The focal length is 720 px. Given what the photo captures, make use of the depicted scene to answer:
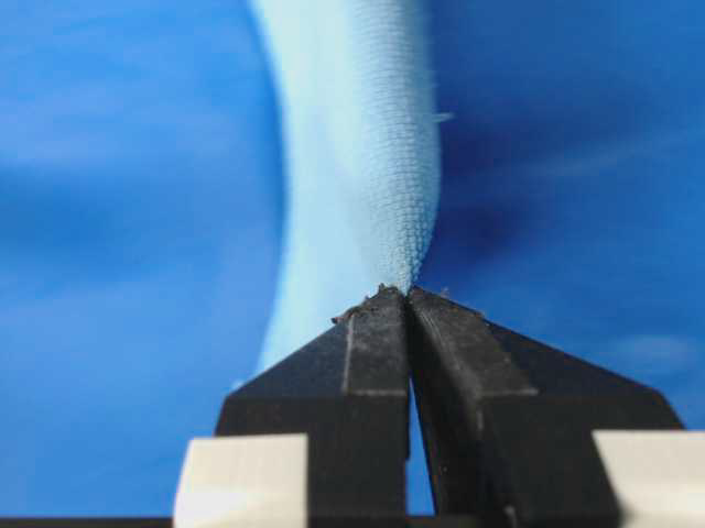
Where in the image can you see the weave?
(375,154)

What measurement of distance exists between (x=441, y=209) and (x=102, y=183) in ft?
0.561

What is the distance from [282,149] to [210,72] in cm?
6.7

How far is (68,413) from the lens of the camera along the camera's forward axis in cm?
33.8

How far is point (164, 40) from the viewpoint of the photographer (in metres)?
0.369

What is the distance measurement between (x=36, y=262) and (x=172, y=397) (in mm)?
102

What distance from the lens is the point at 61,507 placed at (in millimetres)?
329

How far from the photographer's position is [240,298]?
33.2 centimetres

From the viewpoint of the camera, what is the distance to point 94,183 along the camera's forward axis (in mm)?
361

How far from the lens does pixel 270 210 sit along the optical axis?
0.329 metres

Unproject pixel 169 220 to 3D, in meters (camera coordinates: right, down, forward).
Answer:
(-0.087, -0.026, 0.348)

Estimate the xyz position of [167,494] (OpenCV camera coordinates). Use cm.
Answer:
(-8.1, 9.9, 32.0)

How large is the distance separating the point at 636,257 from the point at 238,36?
0.216m

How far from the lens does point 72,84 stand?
1.234ft

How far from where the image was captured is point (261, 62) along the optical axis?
34.4 centimetres
